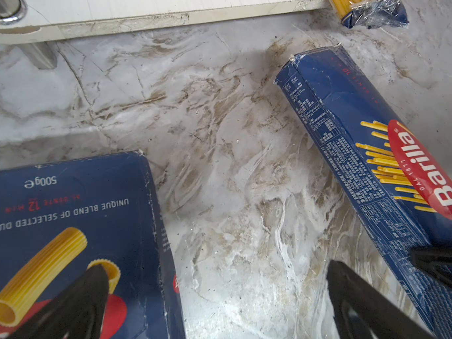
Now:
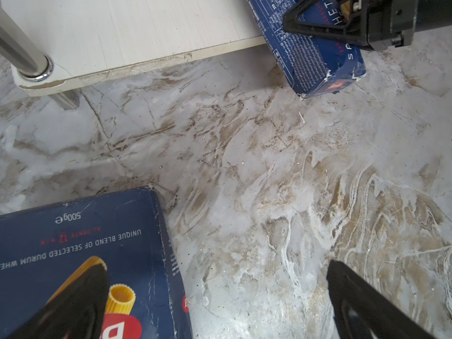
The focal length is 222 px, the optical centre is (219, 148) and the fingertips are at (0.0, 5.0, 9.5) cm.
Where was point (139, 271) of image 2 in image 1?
[125, 245]
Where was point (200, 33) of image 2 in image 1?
out of view
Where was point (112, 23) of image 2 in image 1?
out of view
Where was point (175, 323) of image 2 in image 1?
[166, 303]
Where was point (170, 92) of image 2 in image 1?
[161, 60]
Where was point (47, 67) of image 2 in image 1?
[19, 9]
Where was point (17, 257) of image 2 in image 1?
out of view
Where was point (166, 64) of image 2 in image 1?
[160, 23]
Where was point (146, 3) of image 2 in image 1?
out of view
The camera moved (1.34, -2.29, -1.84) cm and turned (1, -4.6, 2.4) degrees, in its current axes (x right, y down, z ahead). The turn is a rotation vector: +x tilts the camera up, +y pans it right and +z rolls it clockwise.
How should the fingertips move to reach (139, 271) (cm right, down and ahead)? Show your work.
Same point in image 1: (125, 245)
Lens distortion: small, but non-square pixels can throw off triangulation
Depth ≈ 17.3 cm
Right of the camera ≈ -6.2 cm
Down from the camera ≈ 8.9 cm
From the fingertips = (right, down, depth) - fingertips = (-6.2, 8.9, 17.3) - (0.0, 5.0, 9.5) = (-6.2, 3.9, 7.8) cm
Is that point where the fingertips would close? no
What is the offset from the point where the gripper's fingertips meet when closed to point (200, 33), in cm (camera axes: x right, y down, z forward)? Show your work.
Same point in image 1: out of view, so can't triangulate
Depth ≈ 25.1 cm
Right of the camera ≈ -2.1 cm
Down from the camera ≈ -12.2 cm
From the fingertips = (right, down, depth) - fingertips = (-2.1, -12.2, 25.1) - (0.0, 5.0, 9.5) = (-2.1, -17.2, 15.6) cm
Is that point where the fingertips would close? no
